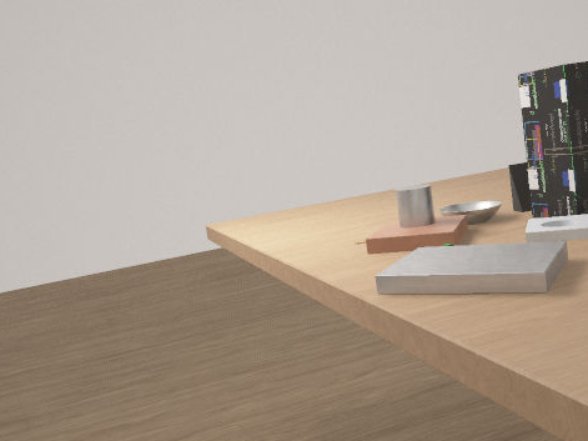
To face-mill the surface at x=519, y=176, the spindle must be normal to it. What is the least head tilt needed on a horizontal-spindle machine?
20°
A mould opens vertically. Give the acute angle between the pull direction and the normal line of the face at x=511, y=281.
90°
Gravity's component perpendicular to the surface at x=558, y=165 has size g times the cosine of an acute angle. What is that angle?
90°
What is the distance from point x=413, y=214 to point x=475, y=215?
4 inches
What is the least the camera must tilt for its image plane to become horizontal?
83°
